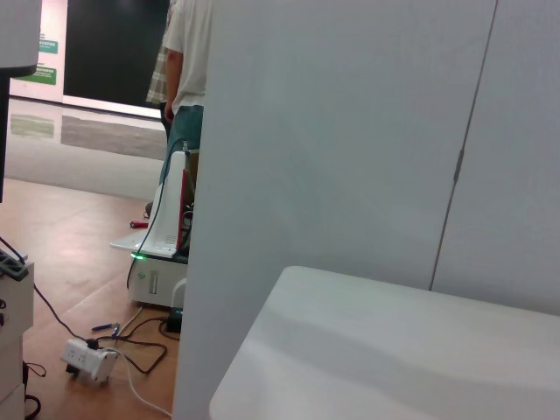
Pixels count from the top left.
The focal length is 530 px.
The distance from the camera to the surface at column 100, row 29 comes out to 441.9 cm.
Measured point to point, the white wall panel @ column 350, row 131 and the surface at column 401, row 73 are 9.9 cm apart.
From the viewpoint of this photo, the surface at column 401, row 73 is 70.1 cm away.
